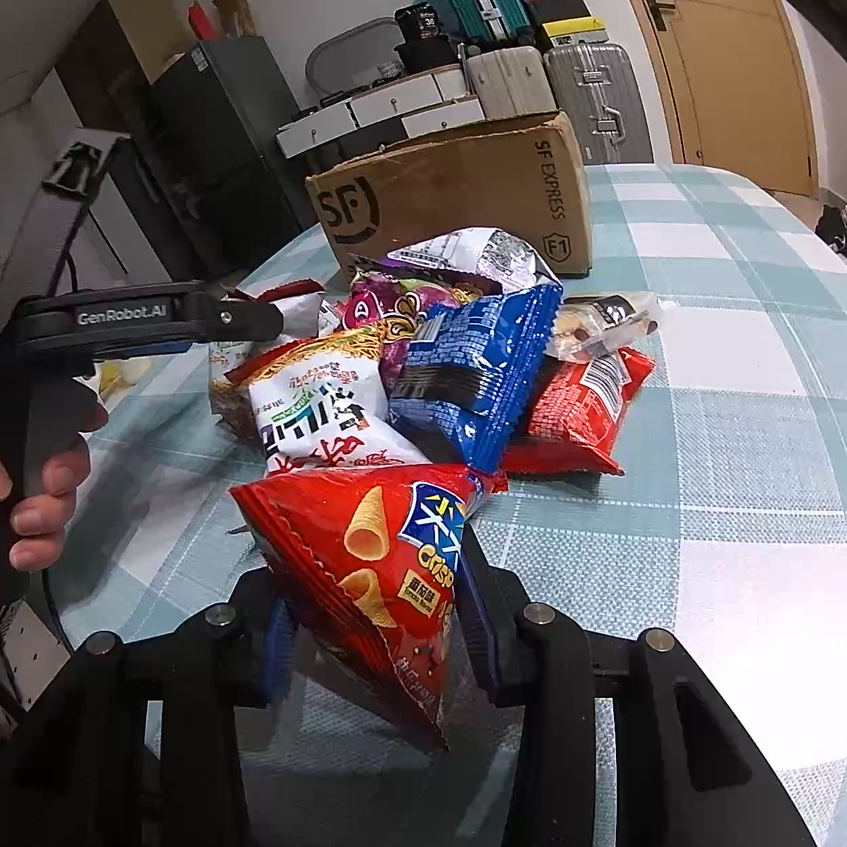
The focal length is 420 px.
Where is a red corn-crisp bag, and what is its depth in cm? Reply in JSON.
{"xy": [359, 548], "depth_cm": 7.9}
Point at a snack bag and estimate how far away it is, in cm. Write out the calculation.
Position in the image: (318, 402)
Edges: (260, 437), (385, 394)
Span in pixels = √((385 - 260)² + (437 - 394)²) = 132 px
Physical span ≈ 4.9 cm
Distance = focal length · physical span / span in pixels = 420 · 4.9 / 132 = 15.6 cm
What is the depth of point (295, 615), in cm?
9.1
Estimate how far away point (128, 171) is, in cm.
213.3
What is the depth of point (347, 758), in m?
0.097
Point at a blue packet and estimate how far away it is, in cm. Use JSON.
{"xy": [472, 362], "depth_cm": 12.2}
